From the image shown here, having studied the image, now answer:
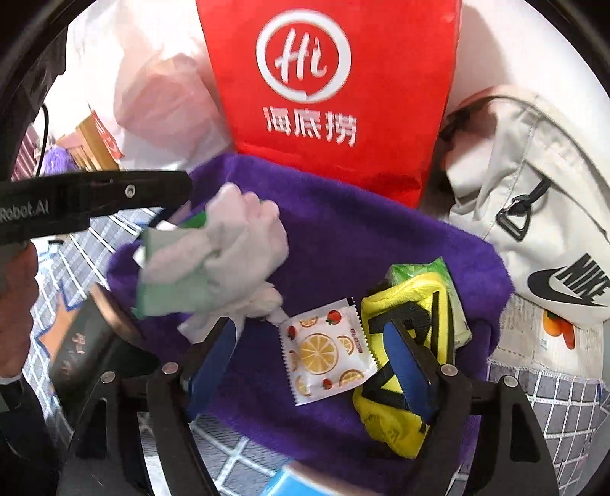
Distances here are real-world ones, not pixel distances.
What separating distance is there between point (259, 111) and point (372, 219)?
0.155 metres

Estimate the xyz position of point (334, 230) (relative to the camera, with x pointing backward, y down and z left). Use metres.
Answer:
(-0.224, -0.028, -0.023)

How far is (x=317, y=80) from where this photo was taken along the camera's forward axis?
0.146 m

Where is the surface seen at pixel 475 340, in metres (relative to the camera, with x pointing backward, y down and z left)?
(-0.136, 0.060, -0.124)

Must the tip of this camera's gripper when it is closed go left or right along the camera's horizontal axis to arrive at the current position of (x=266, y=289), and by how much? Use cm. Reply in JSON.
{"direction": "left", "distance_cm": 3.4}

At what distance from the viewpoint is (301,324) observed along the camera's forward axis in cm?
16.7

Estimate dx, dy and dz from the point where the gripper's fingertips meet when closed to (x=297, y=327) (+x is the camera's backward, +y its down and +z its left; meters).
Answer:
(-0.037, 0.013, 0.010)

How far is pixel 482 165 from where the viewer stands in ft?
0.507

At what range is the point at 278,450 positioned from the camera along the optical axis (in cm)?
10.6

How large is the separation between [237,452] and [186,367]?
120 millimetres

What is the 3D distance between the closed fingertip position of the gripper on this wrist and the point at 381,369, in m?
0.055

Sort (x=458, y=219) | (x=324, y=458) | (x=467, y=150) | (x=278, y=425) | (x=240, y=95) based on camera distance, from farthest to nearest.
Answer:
(x=458, y=219) > (x=240, y=95) > (x=467, y=150) > (x=278, y=425) > (x=324, y=458)

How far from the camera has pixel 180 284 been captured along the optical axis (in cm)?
14.1

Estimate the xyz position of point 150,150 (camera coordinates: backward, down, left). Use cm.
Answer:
(-22.0, -13.7, 20.0)

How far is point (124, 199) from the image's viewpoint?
0.261 feet

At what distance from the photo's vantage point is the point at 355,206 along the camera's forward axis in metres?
0.215

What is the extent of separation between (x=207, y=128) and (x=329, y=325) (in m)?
0.271

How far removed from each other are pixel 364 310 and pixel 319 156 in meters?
0.146

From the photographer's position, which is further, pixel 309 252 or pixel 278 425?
pixel 309 252

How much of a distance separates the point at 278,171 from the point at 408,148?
0.134 m

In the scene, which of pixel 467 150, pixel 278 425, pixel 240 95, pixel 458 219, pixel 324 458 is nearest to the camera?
pixel 324 458

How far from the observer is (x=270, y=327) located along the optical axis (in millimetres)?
176

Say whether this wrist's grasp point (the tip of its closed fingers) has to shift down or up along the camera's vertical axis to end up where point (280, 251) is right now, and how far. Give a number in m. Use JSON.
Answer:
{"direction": "up", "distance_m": 0.043}

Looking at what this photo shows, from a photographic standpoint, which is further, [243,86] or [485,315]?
[243,86]

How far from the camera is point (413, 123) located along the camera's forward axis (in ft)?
0.468

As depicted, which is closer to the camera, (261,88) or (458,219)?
(261,88)

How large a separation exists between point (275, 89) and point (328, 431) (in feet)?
0.906
